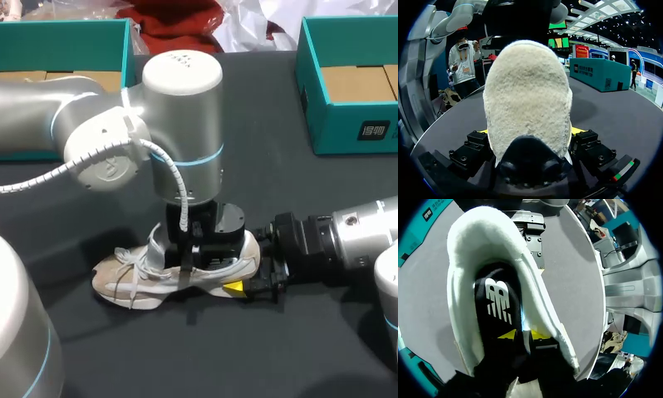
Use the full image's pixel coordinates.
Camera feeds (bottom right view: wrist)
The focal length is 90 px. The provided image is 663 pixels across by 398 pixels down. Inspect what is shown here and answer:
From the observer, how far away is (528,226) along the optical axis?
7.7 cm

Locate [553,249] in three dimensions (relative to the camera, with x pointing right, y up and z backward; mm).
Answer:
(60, 110, -173)

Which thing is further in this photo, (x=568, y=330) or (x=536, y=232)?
(x=568, y=330)

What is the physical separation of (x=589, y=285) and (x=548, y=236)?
0.170 m

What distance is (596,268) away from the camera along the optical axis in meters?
0.217

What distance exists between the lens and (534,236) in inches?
3.59

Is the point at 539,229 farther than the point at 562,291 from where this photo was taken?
No

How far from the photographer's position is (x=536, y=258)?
0.323 ft

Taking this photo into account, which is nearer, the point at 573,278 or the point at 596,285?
the point at 573,278

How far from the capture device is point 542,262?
10.0 cm

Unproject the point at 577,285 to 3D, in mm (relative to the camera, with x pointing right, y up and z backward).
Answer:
(120, 29, -184)

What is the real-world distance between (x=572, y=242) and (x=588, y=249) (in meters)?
0.084

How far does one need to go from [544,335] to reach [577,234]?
0.328 meters

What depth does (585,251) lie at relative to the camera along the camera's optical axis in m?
0.206

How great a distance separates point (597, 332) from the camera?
208 millimetres

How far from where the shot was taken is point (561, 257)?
0.580ft
